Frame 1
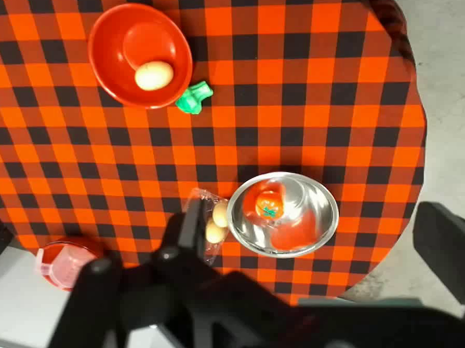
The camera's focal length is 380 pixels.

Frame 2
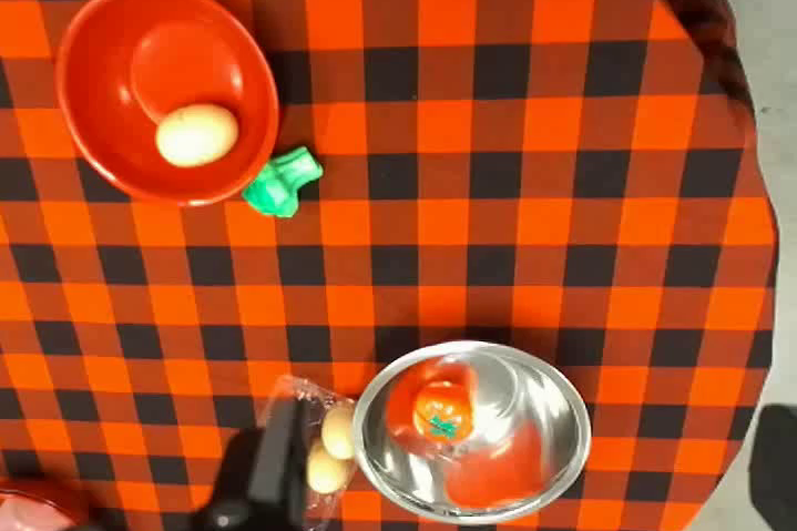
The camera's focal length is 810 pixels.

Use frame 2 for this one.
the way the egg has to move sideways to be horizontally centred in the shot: right.
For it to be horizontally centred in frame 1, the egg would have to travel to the right.
